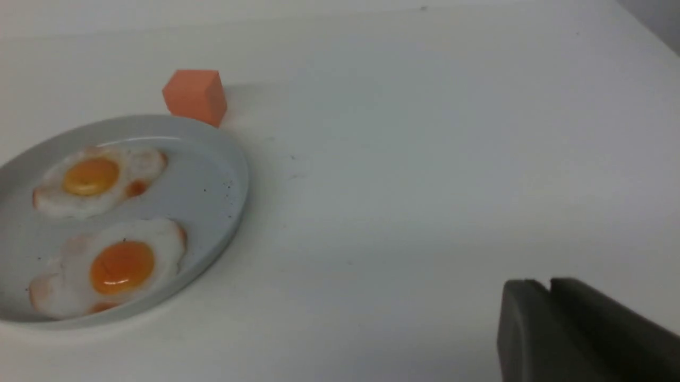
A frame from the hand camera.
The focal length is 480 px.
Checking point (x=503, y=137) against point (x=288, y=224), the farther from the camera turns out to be point (x=503, y=137).
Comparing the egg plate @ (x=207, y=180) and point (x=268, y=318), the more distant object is the egg plate @ (x=207, y=180).
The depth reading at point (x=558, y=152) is 14 in.
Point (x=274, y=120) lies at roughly 16 in from the camera.
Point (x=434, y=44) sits 19 in from the camera.
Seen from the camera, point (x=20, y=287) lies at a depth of 11 in.
